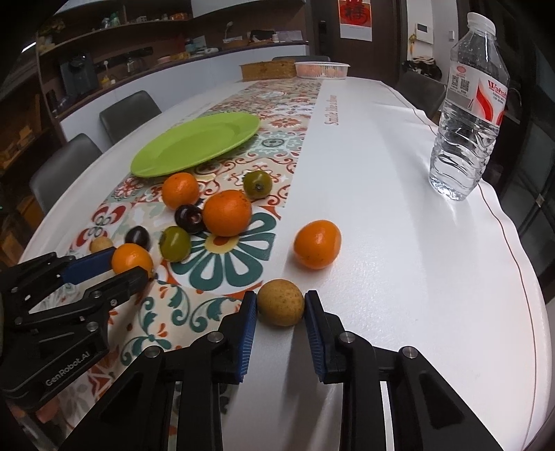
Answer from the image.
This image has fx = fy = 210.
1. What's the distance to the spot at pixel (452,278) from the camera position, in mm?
127 millimetres.
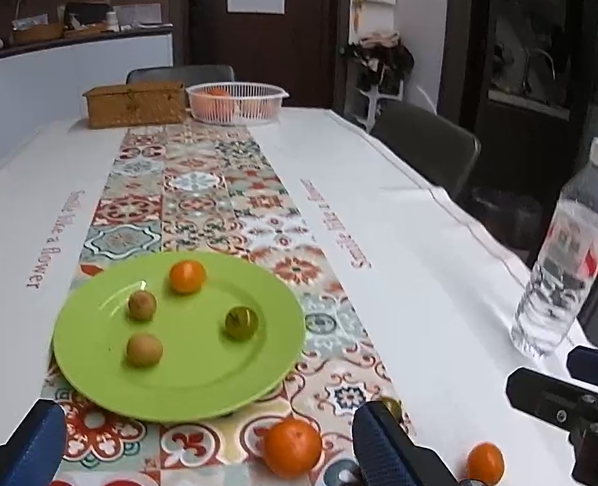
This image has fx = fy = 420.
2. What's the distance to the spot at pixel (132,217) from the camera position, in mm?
545 millimetres.
